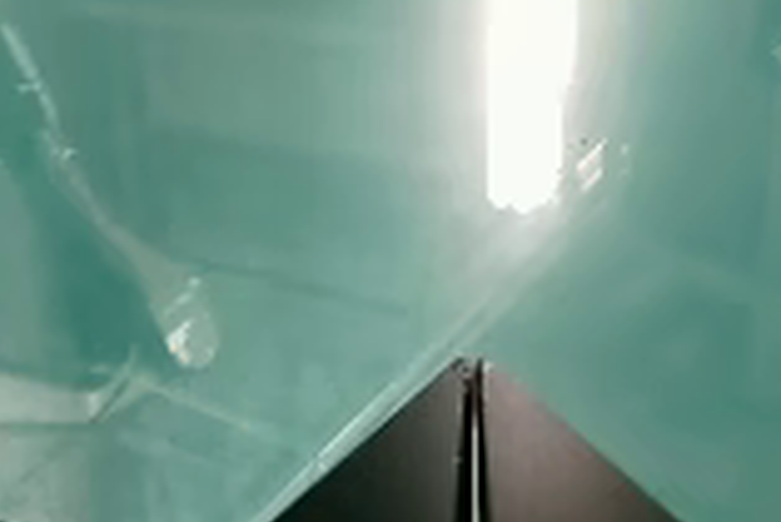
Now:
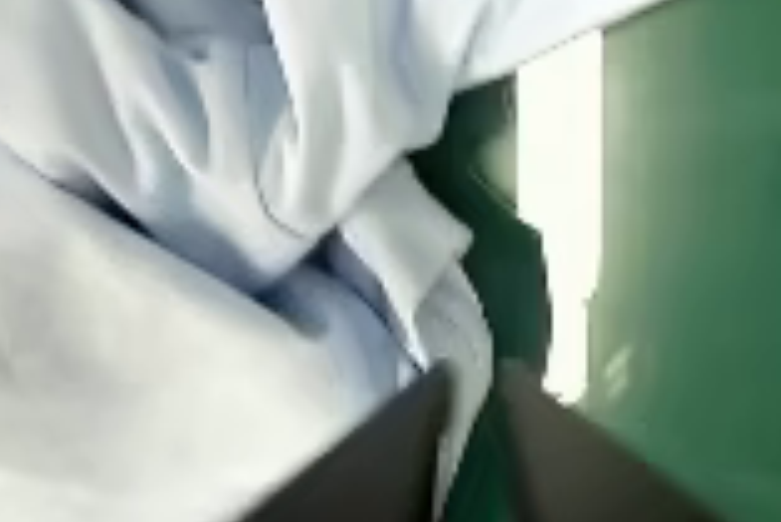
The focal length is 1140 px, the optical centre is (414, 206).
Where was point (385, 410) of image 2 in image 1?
on the gripper
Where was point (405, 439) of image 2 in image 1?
on the gripper
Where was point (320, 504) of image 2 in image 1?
on the gripper
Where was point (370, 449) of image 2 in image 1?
on the gripper
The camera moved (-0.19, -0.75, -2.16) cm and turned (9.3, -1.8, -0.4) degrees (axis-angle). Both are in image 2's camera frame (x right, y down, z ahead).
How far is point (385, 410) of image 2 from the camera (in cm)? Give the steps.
Same point in image 1: it moves with the camera, so can't triangulate
Depth ≈ 17.3 cm
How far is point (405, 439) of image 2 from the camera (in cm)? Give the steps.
Same point in image 1: it moves with the camera, so can't triangulate
Depth ≈ 16.1 cm
